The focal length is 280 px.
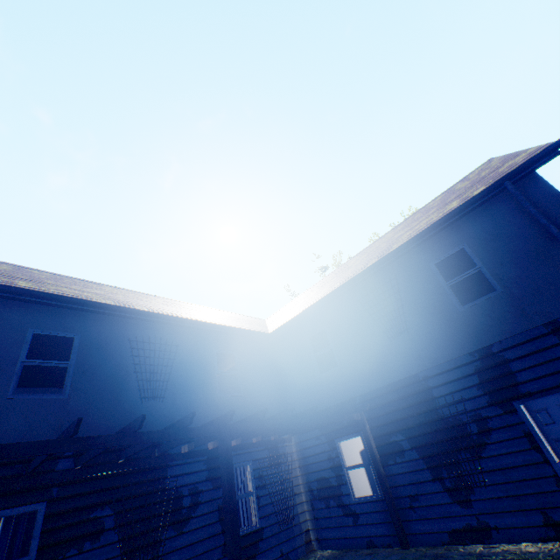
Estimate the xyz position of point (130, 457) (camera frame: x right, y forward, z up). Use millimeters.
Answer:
(-3530, 6625, -4192)

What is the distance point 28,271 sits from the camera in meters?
10.6

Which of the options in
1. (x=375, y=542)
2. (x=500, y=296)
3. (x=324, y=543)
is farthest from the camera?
(x=324, y=543)

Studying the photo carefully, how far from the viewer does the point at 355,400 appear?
8664 millimetres

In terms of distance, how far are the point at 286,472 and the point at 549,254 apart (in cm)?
949

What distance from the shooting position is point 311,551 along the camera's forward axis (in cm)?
829

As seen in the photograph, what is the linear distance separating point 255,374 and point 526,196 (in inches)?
381

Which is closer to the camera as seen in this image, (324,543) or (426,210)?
(324,543)

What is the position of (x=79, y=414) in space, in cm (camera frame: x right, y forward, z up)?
(-459, 641, -307)

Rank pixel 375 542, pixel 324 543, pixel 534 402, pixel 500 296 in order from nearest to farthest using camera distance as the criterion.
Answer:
pixel 534 402, pixel 500 296, pixel 375 542, pixel 324 543

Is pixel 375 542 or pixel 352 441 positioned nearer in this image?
pixel 375 542

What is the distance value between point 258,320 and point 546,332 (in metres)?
14.1

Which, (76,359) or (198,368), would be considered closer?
(76,359)

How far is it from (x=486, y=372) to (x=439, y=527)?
3.70m

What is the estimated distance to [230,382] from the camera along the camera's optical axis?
13.4 meters

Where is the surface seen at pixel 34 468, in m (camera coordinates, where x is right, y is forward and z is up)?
(-4.30, 4.91, -3.31)

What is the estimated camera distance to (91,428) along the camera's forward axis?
21.1 ft

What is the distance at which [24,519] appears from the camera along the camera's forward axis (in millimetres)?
5230

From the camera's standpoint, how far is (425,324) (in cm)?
777

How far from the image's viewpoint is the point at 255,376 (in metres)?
10.5

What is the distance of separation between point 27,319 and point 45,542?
4514 millimetres

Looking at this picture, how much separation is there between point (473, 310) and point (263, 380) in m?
7.26

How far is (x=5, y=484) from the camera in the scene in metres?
5.11
